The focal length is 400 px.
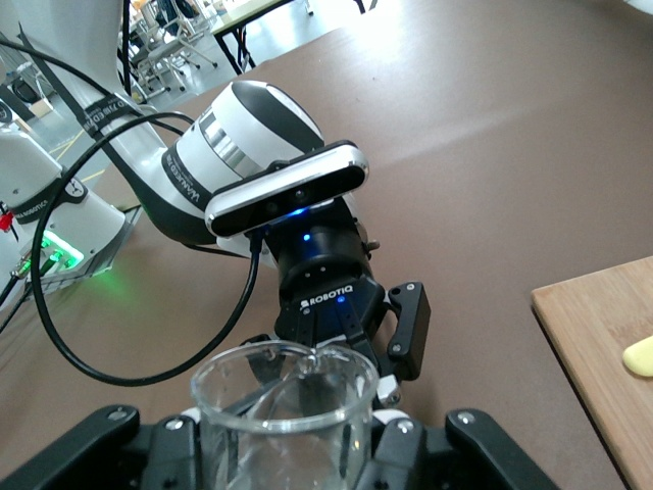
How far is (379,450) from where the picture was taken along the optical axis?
0.348ft

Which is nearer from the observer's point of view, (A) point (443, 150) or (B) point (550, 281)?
(B) point (550, 281)

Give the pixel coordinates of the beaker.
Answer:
[283, 413]

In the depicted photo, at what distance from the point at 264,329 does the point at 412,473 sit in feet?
1.217

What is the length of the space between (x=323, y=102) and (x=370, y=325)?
66.6cm

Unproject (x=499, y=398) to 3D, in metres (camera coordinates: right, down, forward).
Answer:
(0.132, 0.118, 0.304)

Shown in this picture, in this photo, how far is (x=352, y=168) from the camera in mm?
264

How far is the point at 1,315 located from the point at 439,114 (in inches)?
34.31

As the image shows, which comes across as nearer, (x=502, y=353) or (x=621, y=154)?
(x=502, y=353)

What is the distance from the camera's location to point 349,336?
0.810 ft

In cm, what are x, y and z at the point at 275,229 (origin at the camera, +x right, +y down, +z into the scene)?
(-4.2, -1.4, 31.4)

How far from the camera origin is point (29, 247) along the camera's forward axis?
72.4 centimetres

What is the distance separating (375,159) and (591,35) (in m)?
0.377

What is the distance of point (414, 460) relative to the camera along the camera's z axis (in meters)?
0.098

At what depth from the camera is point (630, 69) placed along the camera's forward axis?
50.3cm

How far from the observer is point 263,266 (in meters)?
0.531

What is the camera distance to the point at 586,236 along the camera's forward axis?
1.205 ft

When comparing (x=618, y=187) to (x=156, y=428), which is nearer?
(x=156, y=428)
